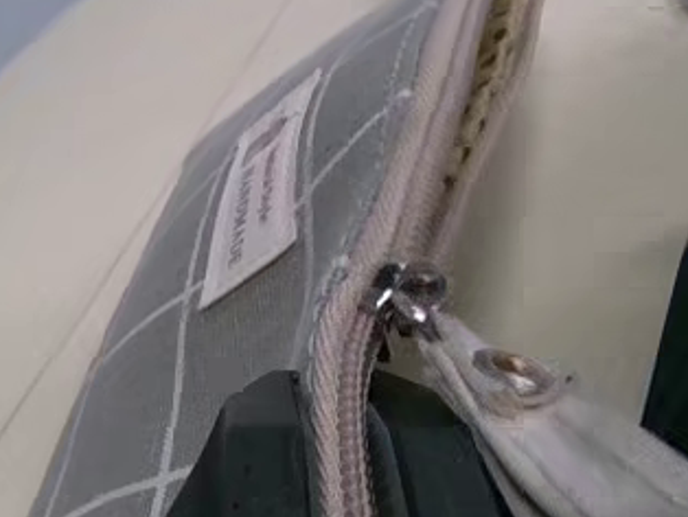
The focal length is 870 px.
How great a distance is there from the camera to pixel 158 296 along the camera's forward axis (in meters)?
0.17

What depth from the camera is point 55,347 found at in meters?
0.28

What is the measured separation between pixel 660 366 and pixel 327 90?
9.8cm

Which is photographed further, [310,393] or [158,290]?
[158,290]

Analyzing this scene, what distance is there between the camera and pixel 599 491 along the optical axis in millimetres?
68

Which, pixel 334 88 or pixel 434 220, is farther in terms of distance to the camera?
pixel 334 88

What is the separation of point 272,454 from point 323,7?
378mm

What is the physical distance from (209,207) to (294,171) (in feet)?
0.09

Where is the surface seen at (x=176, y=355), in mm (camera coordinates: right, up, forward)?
(-29, -17, 148)

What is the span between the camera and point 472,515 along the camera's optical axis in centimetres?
6.6

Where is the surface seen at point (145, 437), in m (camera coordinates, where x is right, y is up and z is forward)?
(-0.033, -0.030, 0.140)

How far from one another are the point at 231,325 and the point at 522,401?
0.07m

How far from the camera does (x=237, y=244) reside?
0.519 ft

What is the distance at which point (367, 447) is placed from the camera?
2.88 inches

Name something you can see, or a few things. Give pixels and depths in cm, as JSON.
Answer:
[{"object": "slider", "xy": [408, 294], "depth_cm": 9.1}]

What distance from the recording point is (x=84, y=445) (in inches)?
6.18

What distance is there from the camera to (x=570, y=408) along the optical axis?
7.5 centimetres
